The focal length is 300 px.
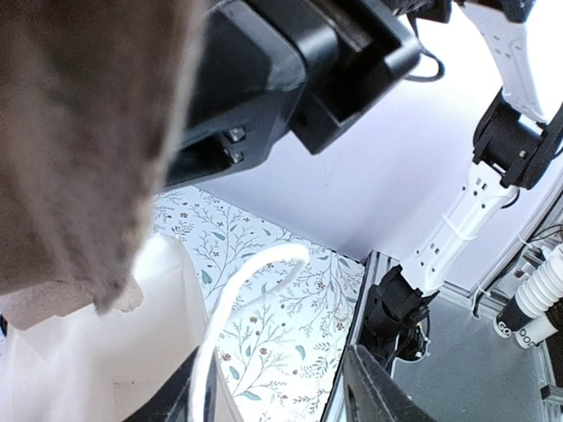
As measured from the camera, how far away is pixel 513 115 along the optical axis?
0.856ft

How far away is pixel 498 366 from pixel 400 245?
364 millimetres

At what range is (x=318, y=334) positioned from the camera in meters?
0.457

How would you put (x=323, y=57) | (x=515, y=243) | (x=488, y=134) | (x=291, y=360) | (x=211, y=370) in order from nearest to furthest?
1. (x=323, y=57)
2. (x=211, y=370)
3. (x=488, y=134)
4. (x=291, y=360)
5. (x=515, y=243)

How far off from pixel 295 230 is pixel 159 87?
65.6 centimetres

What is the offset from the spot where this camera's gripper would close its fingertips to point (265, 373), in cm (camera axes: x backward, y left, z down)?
(-28.9, 2.0, 18.5)

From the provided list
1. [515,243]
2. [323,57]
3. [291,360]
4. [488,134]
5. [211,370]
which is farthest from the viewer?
[515,243]

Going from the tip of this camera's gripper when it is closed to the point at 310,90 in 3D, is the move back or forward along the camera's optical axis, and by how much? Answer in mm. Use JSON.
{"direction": "back", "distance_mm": 33}

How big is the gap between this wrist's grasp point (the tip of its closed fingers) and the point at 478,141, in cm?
33.3

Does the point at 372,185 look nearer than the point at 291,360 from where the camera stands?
No

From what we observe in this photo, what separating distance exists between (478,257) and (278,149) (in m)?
0.518

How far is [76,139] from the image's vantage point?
51 millimetres

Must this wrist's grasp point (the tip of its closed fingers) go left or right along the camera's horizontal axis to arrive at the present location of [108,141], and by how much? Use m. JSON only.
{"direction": "left", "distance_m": 0.034}

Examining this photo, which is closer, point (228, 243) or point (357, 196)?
point (228, 243)

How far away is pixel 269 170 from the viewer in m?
0.668

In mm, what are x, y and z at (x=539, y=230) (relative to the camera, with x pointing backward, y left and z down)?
(-458, -541, 50)

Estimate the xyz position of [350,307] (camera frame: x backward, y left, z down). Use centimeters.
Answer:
(-52.0, -13.2, 18.4)

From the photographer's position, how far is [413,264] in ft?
1.248

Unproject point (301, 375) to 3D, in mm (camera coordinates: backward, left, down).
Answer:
(-391, -33, 247)

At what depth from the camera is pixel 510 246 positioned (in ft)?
1.706

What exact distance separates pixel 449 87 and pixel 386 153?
0.182m

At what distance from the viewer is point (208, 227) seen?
597mm

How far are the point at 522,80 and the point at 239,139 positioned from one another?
263 mm

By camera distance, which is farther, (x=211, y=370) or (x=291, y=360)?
(x=291, y=360)

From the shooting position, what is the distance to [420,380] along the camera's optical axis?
412mm

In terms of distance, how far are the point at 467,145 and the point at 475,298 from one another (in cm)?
36.5

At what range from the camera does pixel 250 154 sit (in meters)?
0.085
